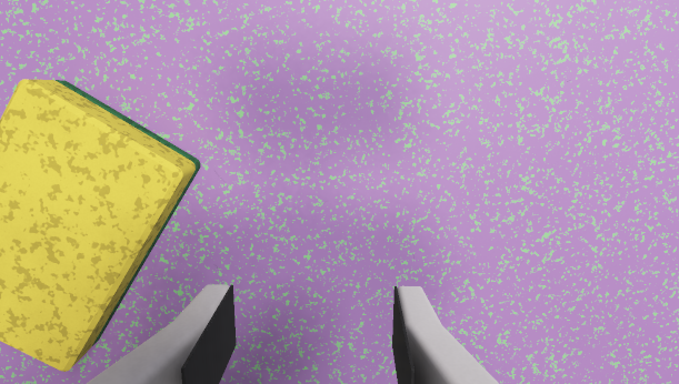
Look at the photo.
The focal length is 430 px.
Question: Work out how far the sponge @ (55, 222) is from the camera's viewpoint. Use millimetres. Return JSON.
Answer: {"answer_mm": 178}

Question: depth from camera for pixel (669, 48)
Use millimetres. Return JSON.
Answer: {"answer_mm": 183}

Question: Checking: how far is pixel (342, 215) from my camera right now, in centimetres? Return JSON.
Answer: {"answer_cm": 20.2}

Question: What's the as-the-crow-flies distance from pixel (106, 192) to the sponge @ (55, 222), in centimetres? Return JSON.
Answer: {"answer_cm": 2.4}

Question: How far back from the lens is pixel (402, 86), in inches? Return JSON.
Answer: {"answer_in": 7.4}

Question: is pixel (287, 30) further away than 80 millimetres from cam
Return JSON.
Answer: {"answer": true}

